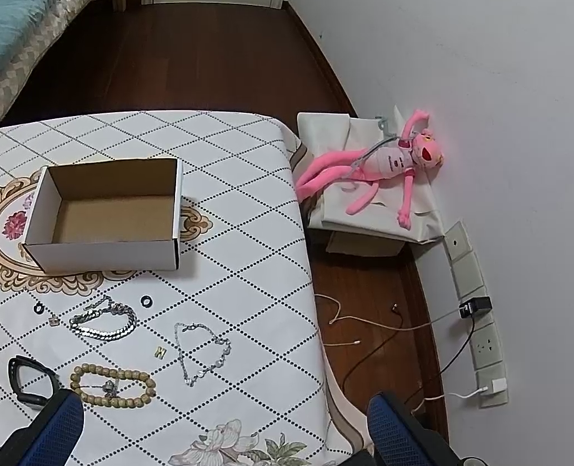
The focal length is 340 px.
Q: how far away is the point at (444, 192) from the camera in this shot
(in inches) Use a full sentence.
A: Looking through the camera, the point at (444, 192) is about 33.3in away.
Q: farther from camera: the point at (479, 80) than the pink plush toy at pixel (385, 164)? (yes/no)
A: no
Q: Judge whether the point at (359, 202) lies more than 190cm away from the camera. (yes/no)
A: no
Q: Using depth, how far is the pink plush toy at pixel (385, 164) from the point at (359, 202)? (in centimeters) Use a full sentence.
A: The distance from the pink plush toy at pixel (385, 164) to the point at (359, 202) is 13.8cm.
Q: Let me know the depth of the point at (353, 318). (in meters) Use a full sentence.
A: The distance between the lens and the point at (353, 318) is 0.912m.
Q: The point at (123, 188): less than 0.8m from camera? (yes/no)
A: yes
